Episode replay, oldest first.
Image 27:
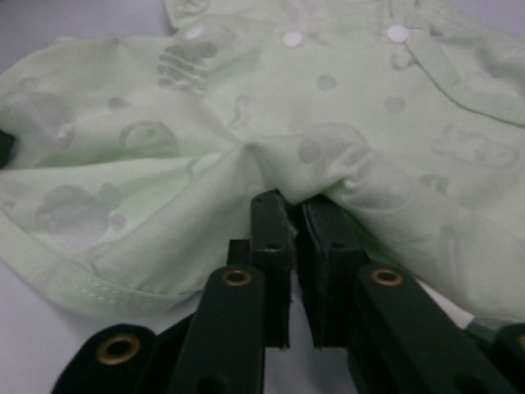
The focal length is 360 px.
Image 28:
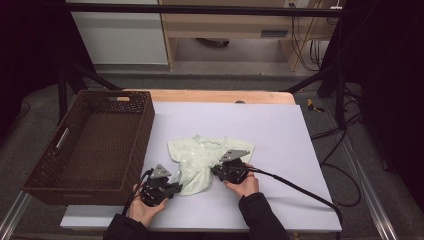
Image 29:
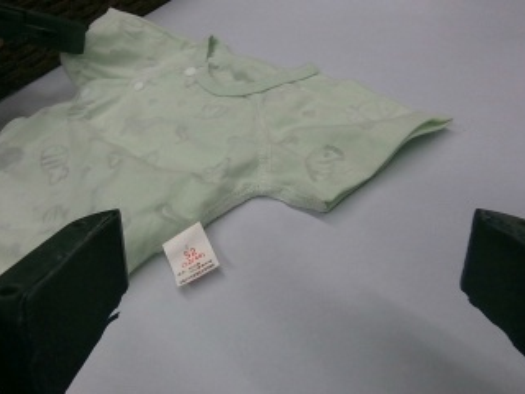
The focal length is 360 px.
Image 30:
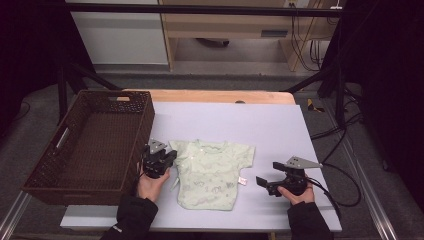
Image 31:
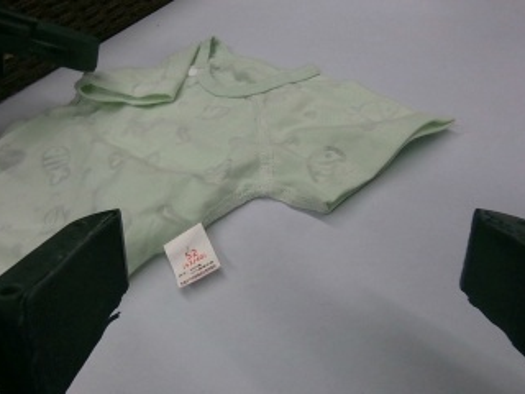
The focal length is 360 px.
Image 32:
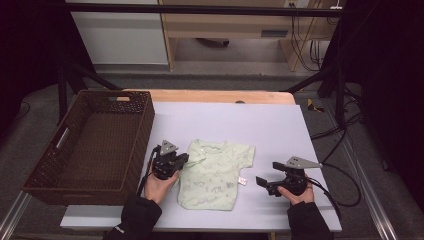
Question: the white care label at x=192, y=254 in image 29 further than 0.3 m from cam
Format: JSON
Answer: {"value": false}

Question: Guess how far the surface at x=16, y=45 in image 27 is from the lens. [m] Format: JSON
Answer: {"value_m": 0.19}

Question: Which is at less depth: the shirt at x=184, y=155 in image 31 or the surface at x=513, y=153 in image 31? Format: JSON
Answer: {"value": "surface at x=513, y=153 in image 31"}

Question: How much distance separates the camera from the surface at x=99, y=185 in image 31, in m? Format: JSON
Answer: {"value_m": 0.20}

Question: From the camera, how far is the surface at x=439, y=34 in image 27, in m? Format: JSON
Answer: {"value_m": 0.16}

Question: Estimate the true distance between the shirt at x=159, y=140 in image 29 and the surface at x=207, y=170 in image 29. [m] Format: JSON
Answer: {"value_m": 0.05}

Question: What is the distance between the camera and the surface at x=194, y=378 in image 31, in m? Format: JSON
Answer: {"value_m": 0.13}

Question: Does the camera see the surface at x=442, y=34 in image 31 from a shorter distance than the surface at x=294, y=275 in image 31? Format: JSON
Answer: {"value": false}

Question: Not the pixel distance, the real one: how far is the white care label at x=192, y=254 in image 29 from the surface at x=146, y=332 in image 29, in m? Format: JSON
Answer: {"value_m": 0.04}

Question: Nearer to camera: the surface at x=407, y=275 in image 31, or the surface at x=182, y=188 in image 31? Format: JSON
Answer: {"value": "surface at x=407, y=275 in image 31"}

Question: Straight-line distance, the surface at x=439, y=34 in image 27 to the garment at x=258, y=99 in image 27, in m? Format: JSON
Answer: {"value_m": 0.10}

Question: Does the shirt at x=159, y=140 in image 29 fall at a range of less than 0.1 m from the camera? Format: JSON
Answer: {"value": false}

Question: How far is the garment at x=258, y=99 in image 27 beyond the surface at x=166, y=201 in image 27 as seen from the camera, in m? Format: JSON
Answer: {"value_m": 0.03}

